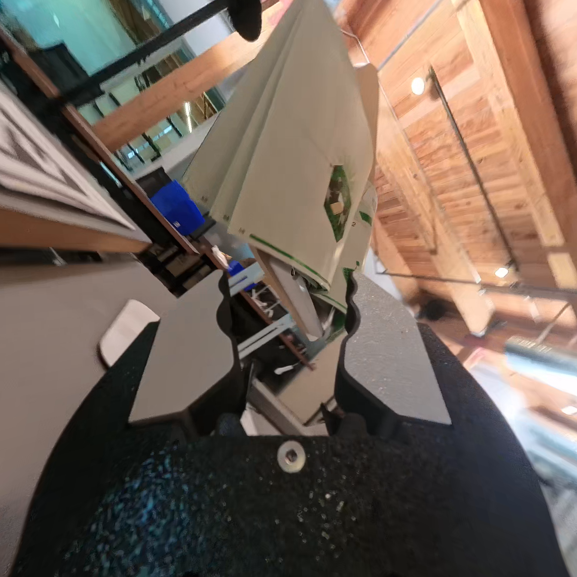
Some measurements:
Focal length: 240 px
**Question:** Which lies at the greater depth: the point at 328,377 or the point at 389,554?
**Answer:** point at 328,377

**Question:** How far apart, point to point, are the point at 465,273 and the point at 328,377 (metres)? Just the number.
**Answer:** 2.78

**Question:** Camera-wise, the point at 465,273 or the point at 33,420, which is closer?
**Answer:** point at 33,420

**Question:** Range to the point at 482,309 (metres)? Just the number.
**Answer:** 3.59

